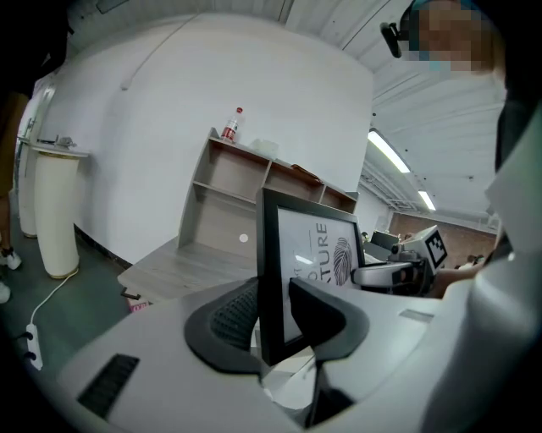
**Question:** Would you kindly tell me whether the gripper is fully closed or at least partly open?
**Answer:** Partly open, around a frame

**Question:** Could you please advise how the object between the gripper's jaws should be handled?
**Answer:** Please hold the frame gently by its edges and avoid pressing on its front panel.

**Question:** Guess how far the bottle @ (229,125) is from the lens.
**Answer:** about 546 mm

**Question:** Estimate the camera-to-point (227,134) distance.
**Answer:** about 552 mm

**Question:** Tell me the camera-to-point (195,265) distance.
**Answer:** about 479 mm

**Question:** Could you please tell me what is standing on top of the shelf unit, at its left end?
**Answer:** A bottle with a red cap

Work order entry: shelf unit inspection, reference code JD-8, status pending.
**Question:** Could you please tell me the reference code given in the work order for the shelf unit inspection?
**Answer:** The reference code given for the shelf unit inspection is JD-8.

